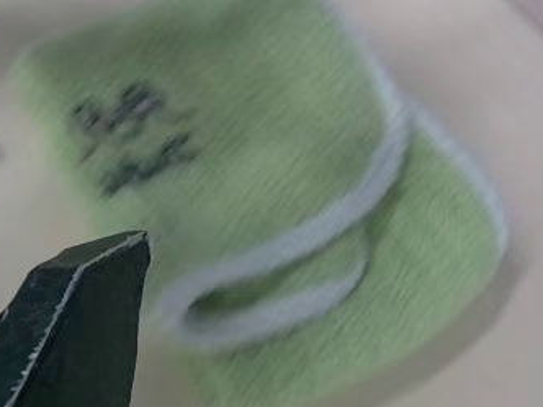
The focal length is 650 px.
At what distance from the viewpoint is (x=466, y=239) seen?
0.23 meters

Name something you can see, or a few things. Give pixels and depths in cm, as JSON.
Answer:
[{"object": "dark logo", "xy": [131, 133], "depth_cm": 24.7}, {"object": "towel", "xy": [272, 185], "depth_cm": 23.3}]

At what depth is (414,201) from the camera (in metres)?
0.24

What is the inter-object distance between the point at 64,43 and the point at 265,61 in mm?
82

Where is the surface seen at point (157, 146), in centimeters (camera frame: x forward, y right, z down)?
(24.3, -4.2, -2.1)

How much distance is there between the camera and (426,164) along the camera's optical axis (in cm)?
24.5

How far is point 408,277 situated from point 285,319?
0.159ft

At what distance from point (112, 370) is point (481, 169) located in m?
0.21

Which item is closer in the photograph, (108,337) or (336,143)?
(108,337)

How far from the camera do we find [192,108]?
9.87 inches

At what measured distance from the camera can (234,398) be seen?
0.21m

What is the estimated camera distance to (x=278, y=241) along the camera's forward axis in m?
0.22

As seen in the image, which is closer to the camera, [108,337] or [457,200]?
[108,337]

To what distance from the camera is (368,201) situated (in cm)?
23.2

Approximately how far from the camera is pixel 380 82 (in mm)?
254

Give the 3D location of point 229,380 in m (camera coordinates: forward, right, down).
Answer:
(0.210, -0.013, 0.057)
